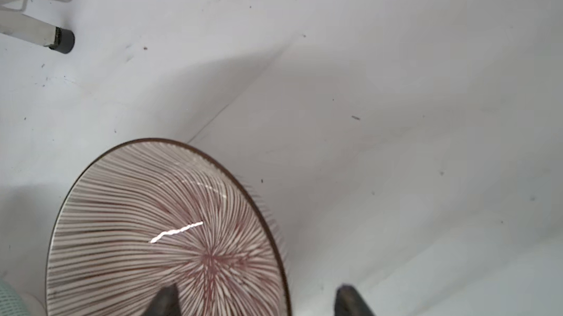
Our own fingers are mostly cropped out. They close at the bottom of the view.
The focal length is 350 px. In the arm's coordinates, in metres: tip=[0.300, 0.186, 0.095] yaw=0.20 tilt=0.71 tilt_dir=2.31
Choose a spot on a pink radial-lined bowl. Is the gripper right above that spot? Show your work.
Pink radial-lined bowl: pixel (144, 222)
Going straight down, the gripper lands at: (278, 276)
Error right in the picture ~ -0.082 m
Error up in the picture ~ 0.005 m
Picture right, in the arm's axes = (cos(yaw), sin(yaw)) = (cos(0.20), sin(0.20)) = (0.980, 0.199)
Picture up, in the arm's axes = (-sin(yaw), cos(yaw)) = (-0.199, 0.980)
Move = error right * picture right + error up * picture up = -0.082 * (0.980, 0.199) + 0.005 * (-0.199, 0.980) = (-0.081, -0.011) m
Target = tip + move = (0.300, 0.186) + (-0.081, -0.011) = (0.219, 0.175) m
Distance to move = sqrt((-0.081)**2 + (-0.011)**2) = 0.082 m
Lined up (within 0.02 m)? 0.082 >= 0.02, so no
